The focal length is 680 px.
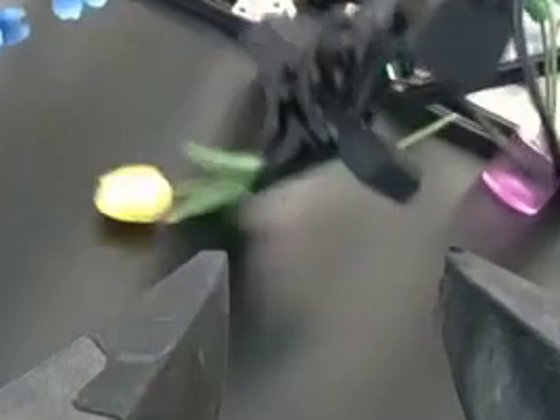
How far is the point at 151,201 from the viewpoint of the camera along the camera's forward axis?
47.1cm

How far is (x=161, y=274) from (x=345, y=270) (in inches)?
5.95

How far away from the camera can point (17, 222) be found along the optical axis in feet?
1.44

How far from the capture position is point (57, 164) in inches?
19.28

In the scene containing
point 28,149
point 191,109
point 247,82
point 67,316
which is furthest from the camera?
point 247,82

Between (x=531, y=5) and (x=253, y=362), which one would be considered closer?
(x=253, y=362)

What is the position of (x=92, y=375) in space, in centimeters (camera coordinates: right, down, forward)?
(-1.8, 1.6, 6.6)

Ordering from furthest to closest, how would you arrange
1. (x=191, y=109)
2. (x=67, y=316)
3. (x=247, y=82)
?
(x=247, y=82) > (x=191, y=109) > (x=67, y=316)

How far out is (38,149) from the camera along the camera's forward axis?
1.615 ft

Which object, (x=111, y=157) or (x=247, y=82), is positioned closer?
(x=111, y=157)

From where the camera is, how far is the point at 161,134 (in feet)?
1.84

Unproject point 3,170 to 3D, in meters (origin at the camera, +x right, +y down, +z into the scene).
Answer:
(-0.192, -0.028, 0.465)

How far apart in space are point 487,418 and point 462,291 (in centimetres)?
1.7

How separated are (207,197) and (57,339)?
0.17m

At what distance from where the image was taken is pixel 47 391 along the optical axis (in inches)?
2.48

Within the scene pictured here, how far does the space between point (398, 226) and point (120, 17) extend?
1.124ft

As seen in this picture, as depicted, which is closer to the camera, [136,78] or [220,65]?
[136,78]

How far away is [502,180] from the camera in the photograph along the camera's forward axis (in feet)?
2.36

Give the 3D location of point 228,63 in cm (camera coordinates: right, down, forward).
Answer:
(-5.3, -15.0, 68.5)

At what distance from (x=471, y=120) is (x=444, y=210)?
0.18m

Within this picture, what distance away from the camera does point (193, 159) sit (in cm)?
55.5

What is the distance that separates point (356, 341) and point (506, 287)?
404 mm

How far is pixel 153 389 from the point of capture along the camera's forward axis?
65 mm
